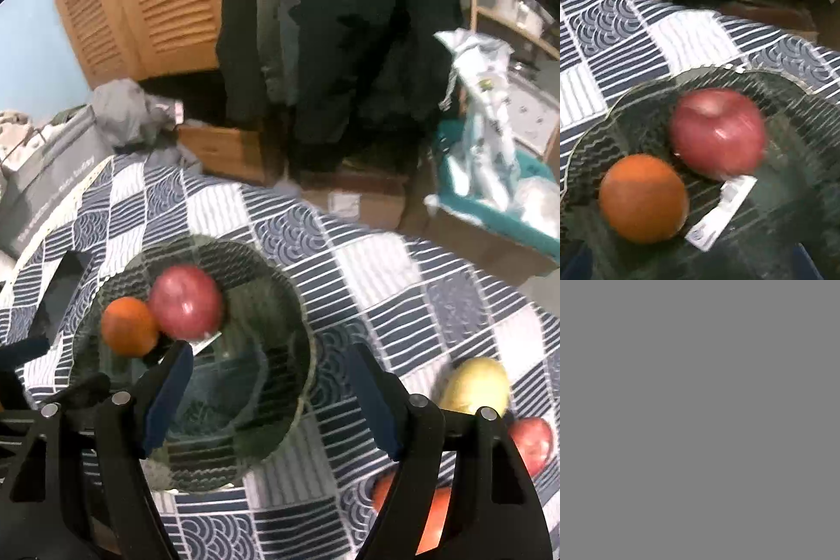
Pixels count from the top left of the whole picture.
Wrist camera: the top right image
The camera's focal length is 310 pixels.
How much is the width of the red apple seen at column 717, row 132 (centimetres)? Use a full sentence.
Measured across, the red apple seen at column 717, row 132 comes to 7.0cm.
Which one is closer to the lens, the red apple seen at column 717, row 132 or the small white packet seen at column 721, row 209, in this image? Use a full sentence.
From the camera's viewpoint, the closer of the red apple seen at column 717, row 132 and the small white packet seen at column 721, row 209 is the red apple.
